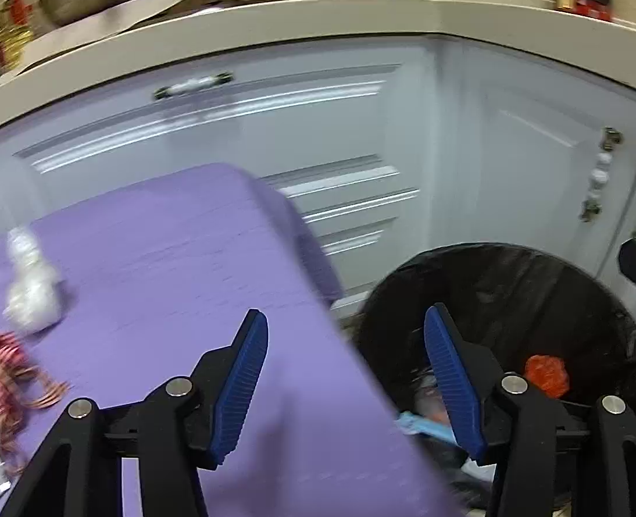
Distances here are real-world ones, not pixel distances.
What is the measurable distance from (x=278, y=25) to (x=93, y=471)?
1.718ft

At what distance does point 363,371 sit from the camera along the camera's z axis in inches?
7.08

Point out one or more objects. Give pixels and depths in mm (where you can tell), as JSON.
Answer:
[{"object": "red-and-white ribbon", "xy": [11, 384]}, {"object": "white crumpled bag", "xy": [29, 291]}, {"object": "table", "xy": [201, 256], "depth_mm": 257}]

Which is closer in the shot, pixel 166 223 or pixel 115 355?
pixel 115 355

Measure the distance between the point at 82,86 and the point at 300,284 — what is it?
0.45 m

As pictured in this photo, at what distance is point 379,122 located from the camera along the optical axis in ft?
1.93

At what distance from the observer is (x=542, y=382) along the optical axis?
30.6 cm

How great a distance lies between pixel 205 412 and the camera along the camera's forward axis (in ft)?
0.25

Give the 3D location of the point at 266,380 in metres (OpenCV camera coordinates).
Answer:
(-0.027, 0.063, 0.176)

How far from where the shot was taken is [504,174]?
0.49 m

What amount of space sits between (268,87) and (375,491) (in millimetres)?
525

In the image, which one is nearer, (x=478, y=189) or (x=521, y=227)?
(x=521, y=227)

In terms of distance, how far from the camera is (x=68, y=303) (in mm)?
224

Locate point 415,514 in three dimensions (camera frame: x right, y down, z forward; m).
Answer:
(0.038, 0.108, 0.116)

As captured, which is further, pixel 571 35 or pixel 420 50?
pixel 420 50

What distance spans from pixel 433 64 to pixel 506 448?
2.087 ft

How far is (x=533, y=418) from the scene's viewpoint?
0.202 feet

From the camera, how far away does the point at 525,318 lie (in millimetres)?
341
